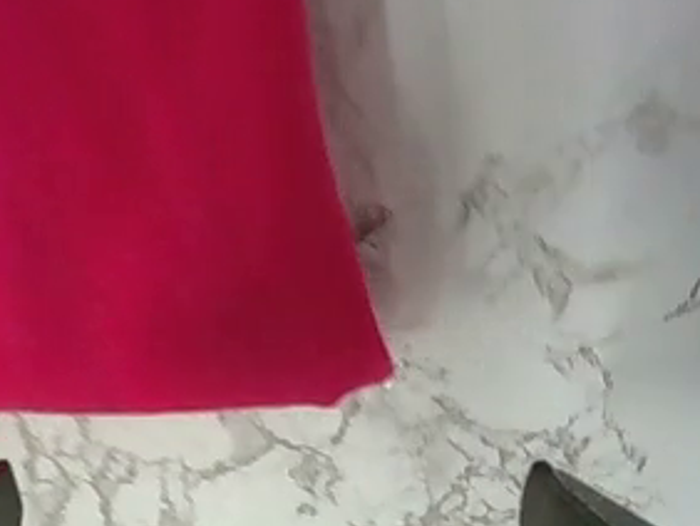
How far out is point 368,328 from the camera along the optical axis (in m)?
0.158

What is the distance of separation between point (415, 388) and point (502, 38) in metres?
0.064

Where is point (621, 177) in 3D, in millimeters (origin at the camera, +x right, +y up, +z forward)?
(42, 13, 155)

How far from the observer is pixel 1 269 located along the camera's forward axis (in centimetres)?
17.3

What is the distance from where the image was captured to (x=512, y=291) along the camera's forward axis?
0.167 meters

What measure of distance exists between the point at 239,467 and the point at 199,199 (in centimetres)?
6.7

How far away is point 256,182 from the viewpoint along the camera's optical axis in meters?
0.155

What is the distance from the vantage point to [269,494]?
0.199 metres

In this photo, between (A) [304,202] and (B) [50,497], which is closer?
(A) [304,202]

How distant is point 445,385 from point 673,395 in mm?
39

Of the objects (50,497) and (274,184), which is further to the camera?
(50,497)

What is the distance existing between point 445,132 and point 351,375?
0.139 feet

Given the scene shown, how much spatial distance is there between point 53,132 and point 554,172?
0.082m

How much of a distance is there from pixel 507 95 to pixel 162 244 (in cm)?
6.1

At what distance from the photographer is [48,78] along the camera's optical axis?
0.515 feet

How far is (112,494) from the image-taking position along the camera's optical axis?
21.2cm

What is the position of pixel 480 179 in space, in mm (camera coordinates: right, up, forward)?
(21, 13, 162)

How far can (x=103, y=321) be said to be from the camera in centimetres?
17.1

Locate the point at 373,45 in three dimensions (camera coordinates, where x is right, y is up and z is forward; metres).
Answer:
(0.003, 0.034, 0.158)

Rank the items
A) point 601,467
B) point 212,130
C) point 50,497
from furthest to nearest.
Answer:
point 50,497, point 601,467, point 212,130

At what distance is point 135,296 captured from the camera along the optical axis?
0.168 meters

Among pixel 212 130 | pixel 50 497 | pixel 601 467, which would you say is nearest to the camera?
pixel 212 130
